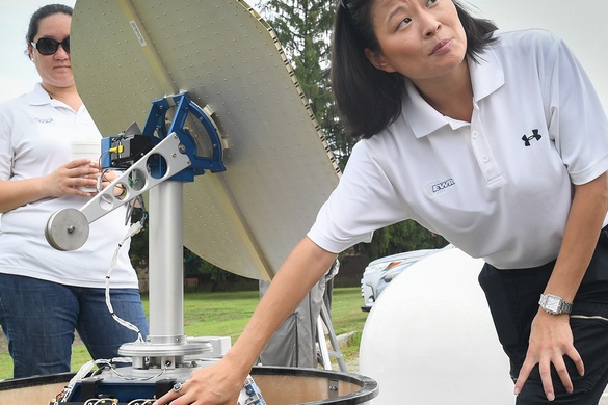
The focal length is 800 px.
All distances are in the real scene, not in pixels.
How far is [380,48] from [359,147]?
27cm

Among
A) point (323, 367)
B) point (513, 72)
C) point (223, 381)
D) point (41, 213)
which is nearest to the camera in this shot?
point (223, 381)

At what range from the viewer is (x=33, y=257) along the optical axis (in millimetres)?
2553

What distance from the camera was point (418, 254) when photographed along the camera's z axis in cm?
1379

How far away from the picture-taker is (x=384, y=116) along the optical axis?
2.11m

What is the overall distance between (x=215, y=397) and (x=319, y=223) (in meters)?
0.52

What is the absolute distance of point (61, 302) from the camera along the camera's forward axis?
2587 mm

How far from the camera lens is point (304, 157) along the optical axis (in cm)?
208

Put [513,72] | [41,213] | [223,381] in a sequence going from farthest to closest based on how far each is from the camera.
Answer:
[41,213], [513,72], [223,381]

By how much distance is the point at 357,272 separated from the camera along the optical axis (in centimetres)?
4011

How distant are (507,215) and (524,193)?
8cm

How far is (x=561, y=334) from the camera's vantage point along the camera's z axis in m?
1.92

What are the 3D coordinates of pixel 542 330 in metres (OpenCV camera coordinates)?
(0.58, 0.31, 1.95)

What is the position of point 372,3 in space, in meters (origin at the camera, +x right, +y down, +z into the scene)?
(0.17, -0.50, 2.00)

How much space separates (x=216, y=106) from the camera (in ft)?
6.84

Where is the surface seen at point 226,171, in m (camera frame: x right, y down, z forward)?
(-0.21, -0.08, 2.19)

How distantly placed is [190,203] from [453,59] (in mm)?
910

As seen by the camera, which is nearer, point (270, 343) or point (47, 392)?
point (47, 392)

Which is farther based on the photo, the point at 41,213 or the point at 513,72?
the point at 41,213

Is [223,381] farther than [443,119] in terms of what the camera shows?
No

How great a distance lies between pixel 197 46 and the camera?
6.62 feet

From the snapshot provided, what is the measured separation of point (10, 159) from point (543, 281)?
5.84 ft

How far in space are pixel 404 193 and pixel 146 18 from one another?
2.68 feet
